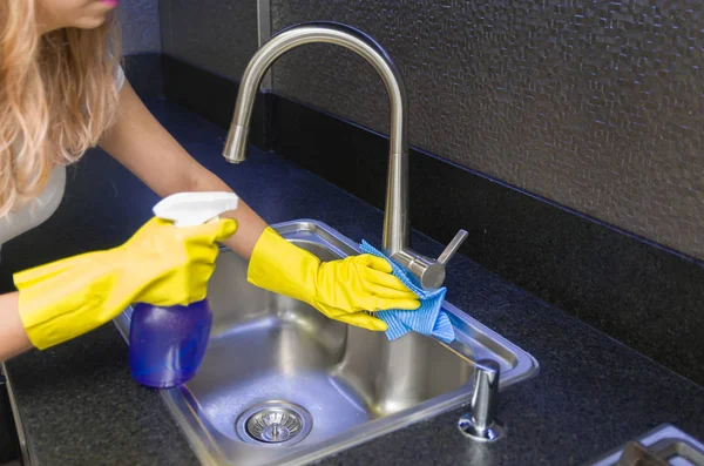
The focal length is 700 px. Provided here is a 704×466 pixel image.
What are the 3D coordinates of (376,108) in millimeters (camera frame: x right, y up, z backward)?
(48, 249, -1391)

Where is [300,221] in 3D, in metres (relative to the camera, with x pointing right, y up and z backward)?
(-0.10, 0.02, -1.35)

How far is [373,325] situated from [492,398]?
284 mm

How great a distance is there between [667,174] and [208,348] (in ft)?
2.53

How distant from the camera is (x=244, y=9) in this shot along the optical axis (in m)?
1.75

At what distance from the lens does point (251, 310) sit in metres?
1.28

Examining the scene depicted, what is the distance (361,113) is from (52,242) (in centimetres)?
65

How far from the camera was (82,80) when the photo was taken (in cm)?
99

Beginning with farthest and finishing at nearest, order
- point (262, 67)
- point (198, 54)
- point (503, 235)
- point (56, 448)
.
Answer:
1. point (198, 54)
2. point (503, 235)
3. point (262, 67)
4. point (56, 448)

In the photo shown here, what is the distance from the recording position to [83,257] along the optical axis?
80cm

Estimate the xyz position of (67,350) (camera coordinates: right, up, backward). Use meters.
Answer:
(-0.39, -0.16, -0.94)

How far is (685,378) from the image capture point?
0.88 m

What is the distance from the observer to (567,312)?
1.03 m

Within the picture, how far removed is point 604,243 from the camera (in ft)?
3.11

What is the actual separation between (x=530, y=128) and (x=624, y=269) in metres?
0.26

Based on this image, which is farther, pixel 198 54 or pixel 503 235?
pixel 198 54

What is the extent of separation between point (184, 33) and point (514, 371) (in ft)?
5.34

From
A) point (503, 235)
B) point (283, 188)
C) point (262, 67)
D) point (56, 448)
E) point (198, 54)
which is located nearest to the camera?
point (56, 448)

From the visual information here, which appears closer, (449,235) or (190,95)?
(449,235)

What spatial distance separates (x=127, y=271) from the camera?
0.79 metres

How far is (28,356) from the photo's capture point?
0.93m

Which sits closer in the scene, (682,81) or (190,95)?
(682,81)

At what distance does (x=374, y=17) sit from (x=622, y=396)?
0.83 m
